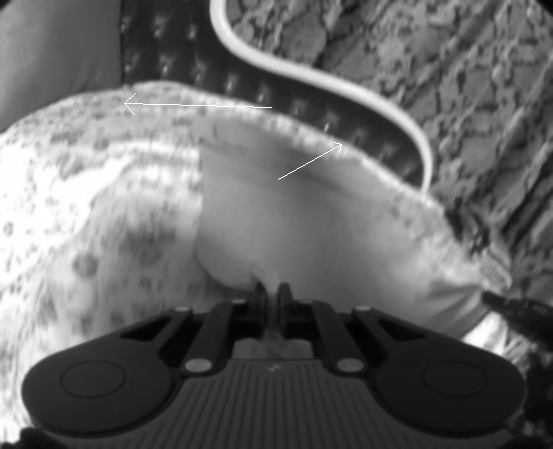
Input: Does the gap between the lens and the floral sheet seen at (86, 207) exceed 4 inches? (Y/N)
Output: Y
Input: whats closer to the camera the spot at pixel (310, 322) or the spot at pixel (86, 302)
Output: the spot at pixel (310, 322)
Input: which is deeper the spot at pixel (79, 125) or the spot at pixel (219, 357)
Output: the spot at pixel (79, 125)
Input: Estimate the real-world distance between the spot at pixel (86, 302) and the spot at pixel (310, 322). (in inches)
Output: ~6.1 inches
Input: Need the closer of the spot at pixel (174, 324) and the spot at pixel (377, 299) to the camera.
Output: the spot at pixel (174, 324)
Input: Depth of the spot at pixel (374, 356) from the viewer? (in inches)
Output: ~2.7 inches
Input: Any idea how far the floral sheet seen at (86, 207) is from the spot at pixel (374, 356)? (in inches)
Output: ~11.3 inches
